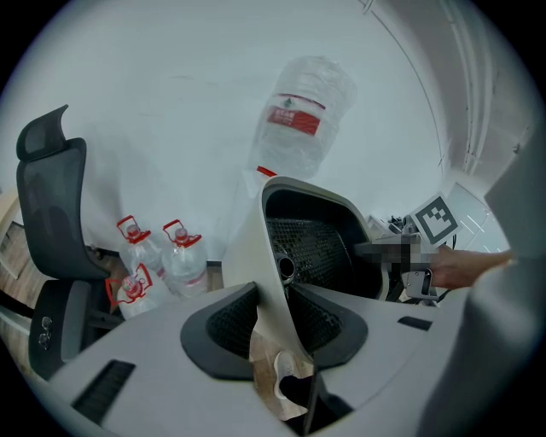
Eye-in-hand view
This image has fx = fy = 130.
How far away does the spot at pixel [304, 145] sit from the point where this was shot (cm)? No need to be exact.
Around 37 cm.

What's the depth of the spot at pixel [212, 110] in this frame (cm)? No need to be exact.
Around 41 cm.

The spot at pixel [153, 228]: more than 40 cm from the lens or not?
Yep.

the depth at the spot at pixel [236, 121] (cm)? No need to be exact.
Around 46 cm.

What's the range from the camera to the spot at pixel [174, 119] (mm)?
Around 381 mm.

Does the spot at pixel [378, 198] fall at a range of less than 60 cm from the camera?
Nope.

